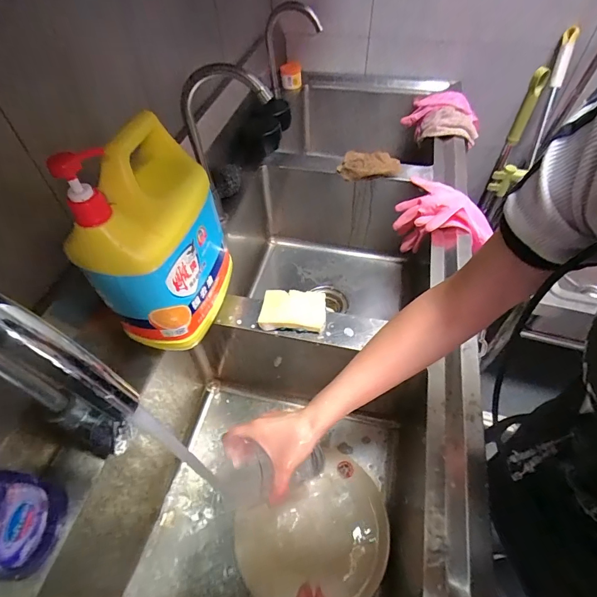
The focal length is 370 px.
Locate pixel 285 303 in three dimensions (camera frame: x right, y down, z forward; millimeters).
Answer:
(-22, 8, 630)

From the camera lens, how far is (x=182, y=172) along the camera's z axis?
1.787 feet

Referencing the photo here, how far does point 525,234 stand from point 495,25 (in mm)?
1095

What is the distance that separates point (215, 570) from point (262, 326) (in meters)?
0.421

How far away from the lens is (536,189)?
0.282 m

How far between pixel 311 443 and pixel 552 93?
1.182 metres

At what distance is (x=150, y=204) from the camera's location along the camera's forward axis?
1.450 feet

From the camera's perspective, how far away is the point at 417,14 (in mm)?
1057

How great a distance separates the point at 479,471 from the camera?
18.42 inches

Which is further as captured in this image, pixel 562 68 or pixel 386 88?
pixel 386 88

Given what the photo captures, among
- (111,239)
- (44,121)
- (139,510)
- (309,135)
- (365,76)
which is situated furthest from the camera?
(309,135)

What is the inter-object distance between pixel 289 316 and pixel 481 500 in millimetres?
357

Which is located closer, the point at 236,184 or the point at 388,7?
the point at 236,184

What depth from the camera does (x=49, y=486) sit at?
1.515ft

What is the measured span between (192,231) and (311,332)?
24.9 centimetres

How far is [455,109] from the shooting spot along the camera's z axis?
40.27 inches

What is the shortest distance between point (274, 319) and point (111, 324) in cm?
25.4

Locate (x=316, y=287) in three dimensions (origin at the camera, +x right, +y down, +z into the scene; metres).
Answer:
(0.049, -0.029, 1.001)

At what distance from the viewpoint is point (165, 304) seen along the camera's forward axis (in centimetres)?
49.6

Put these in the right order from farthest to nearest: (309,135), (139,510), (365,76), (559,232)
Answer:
(309,135) > (365,76) > (139,510) > (559,232)

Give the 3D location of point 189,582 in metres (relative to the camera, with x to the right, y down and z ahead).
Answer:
(-0.180, 0.470, 0.618)

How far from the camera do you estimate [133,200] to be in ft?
1.425

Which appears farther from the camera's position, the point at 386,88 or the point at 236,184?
the point at 386,88
